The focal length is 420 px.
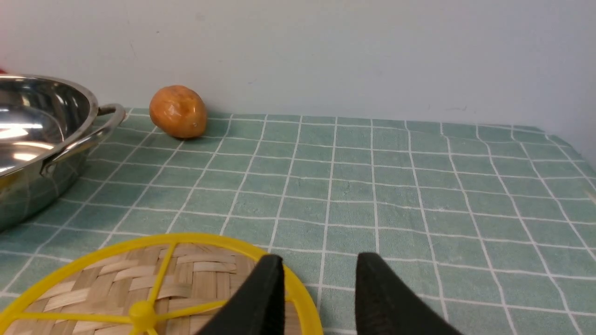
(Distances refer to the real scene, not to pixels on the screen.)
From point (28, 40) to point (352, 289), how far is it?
0.55 meters

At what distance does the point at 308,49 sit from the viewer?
530 millimetres

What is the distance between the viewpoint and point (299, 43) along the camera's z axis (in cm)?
52.8

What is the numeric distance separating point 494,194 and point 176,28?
42.3 centimetres

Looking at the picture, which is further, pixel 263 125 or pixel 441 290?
pixel 263 125

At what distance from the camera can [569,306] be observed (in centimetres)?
30.4

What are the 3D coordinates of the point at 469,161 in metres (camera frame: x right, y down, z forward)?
(0.187, -0.016, 0.487)

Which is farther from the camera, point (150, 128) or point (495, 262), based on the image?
point (150, 128)

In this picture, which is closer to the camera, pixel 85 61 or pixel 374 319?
pixel 374 319

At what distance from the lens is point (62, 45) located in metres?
0.57

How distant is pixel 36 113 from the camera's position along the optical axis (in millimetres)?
502

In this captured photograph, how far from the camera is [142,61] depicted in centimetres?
57.0

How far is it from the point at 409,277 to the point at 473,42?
318 millimetres

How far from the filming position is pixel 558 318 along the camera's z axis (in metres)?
0.29

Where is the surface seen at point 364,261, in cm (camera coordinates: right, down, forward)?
(1.5, 2.2, 10.9)

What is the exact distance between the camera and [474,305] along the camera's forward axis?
0.30m

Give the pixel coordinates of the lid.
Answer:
(139, 279)

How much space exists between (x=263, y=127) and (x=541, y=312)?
0.38m
